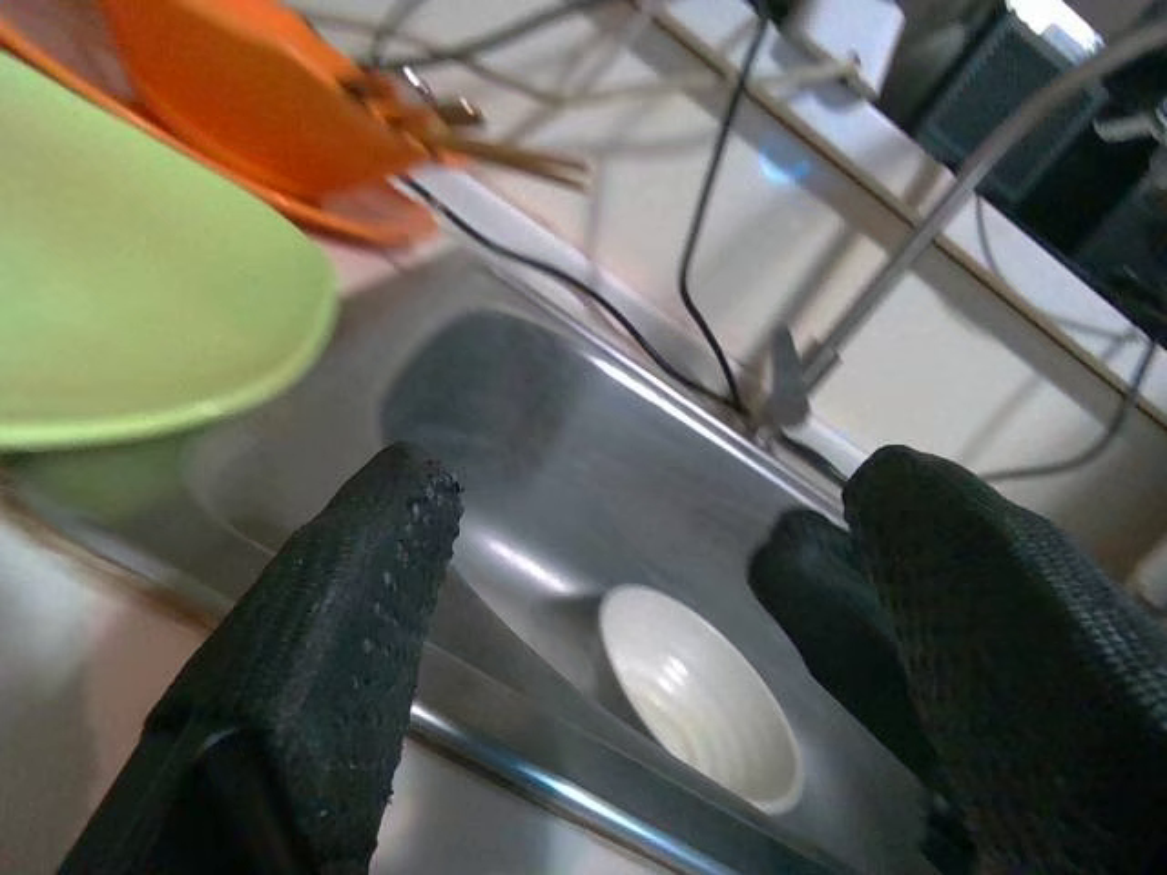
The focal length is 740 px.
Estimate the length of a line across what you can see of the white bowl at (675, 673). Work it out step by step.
Actual size ≈ 16.9 cm
Endpoints: (603, 601), (799, 797)
Apparent size = √((799 - 603)² + (797 - 601)²) = 277 px
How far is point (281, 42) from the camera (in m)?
0.25
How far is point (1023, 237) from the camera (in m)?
0.54
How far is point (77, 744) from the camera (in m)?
0.10
